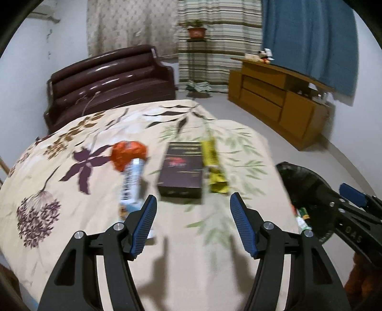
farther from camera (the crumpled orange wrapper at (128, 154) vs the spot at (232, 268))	the crumpled orange wrapper at (128, 154)
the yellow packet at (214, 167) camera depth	7 inches
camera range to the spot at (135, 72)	73 inches
